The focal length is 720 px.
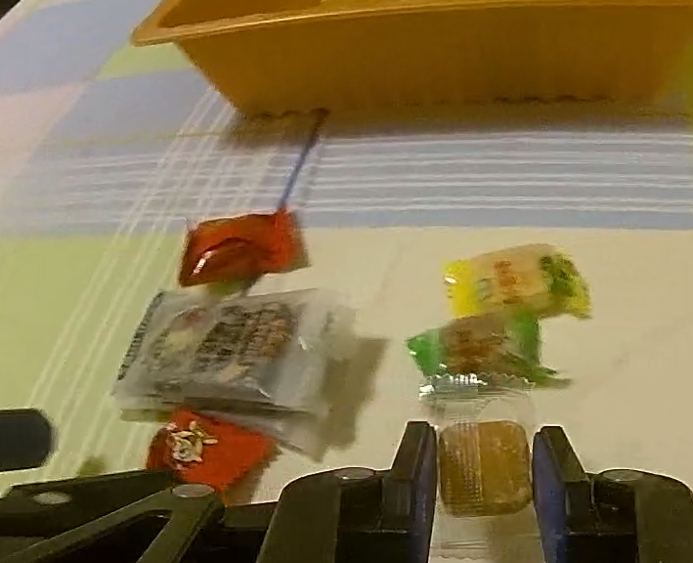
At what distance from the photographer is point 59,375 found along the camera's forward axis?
0.879 feet

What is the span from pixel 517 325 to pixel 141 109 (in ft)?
0.903

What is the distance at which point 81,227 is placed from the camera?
1.093 feet

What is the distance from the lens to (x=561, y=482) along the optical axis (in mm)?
101

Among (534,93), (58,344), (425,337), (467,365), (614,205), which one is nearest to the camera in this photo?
(467,365)

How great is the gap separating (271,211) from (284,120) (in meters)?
0.068

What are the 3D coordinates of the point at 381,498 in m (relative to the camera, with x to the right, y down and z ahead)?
(0.004, 0.030, 0.098)

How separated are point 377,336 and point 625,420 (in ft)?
0.281

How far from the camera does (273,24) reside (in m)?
0.291

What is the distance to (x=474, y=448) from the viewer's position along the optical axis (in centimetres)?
12.9

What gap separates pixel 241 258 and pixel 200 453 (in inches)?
3.50

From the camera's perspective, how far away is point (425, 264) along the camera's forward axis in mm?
261

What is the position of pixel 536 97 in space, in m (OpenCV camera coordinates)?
(0.083, -0.083, 0.312)

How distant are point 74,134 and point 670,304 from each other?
0.334 m

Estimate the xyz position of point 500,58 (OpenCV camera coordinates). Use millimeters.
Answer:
(63, -95, 294)

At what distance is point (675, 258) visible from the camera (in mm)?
233

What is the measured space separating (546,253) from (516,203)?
0.139 feet

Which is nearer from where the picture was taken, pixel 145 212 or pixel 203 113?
pixel 145 212

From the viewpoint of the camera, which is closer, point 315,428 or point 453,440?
point 453,440

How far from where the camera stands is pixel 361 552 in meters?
0.090

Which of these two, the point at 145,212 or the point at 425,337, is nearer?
the point at 425,337

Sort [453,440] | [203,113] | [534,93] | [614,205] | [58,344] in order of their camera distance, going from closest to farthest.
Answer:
[453,440] < [614,205] < [58,344] < [534,93] < [203,113]

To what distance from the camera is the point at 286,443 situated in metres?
0.217
